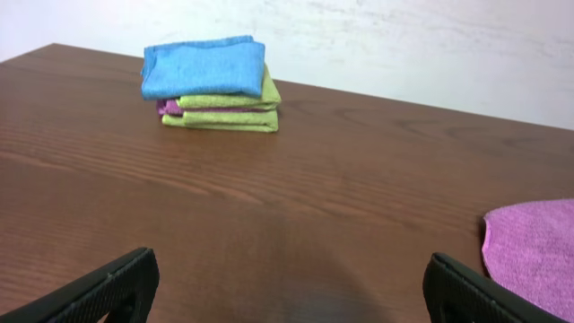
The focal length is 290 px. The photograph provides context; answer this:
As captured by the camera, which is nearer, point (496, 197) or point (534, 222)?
point (534, 222)

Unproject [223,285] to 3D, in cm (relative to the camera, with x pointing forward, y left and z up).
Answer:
(24.9, 5.6, -10.6)

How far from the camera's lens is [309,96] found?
570mm

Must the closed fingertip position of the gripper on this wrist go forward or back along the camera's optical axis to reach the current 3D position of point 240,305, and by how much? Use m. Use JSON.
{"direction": "forward", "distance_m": 0.142}

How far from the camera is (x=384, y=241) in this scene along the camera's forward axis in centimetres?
30.8

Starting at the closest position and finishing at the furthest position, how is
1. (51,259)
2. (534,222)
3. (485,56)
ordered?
(51,259) → (534,222) → (485,56)

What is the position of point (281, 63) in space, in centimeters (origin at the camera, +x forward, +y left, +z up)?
(61.4, 1.7, 20.9)

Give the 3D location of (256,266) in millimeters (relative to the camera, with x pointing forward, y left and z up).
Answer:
(268, 30, -96)

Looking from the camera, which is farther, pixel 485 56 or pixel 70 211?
pixel 485 56

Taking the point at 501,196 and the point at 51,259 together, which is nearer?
the point at 51,259

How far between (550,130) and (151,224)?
0.745m

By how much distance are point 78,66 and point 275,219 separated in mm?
510

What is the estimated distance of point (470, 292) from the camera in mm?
72

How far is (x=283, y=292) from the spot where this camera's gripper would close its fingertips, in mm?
174

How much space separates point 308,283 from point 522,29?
621 mm

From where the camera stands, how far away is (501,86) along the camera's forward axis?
23.57 inches

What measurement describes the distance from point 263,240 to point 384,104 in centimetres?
41.3

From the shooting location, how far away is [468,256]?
12.06 inches

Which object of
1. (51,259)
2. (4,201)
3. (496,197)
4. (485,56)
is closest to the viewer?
(51,259)

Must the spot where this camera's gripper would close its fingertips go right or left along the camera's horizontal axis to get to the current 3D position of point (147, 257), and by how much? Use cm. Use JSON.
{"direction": "left", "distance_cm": 4.3}

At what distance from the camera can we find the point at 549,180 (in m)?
0.440

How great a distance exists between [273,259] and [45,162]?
29.2 cm

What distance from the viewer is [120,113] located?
0.439 metres

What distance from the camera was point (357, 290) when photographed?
0.856 ft

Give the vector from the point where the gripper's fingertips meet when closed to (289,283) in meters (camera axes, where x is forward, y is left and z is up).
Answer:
(0.163, -0.001, -0.074)

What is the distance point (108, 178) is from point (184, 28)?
1.296ft

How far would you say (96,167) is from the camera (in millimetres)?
343
